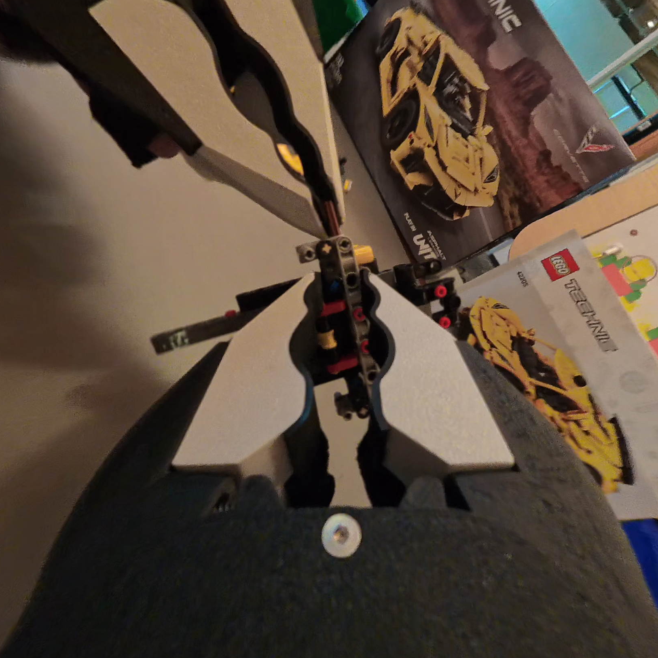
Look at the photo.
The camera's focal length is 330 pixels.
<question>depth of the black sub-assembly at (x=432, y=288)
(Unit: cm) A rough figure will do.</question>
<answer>15 cm</answer>
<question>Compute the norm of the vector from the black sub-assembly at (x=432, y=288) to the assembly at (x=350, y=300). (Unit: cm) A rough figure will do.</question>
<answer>4 cm</answer>
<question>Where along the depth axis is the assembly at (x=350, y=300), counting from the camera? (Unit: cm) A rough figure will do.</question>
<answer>14 cm</answer>
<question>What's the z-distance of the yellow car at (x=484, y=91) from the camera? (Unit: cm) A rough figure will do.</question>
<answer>38 cm</answer>
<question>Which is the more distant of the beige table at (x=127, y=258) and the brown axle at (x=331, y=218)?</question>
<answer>the beige table</answer>
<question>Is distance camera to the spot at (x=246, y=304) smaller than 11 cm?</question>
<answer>no</answer>
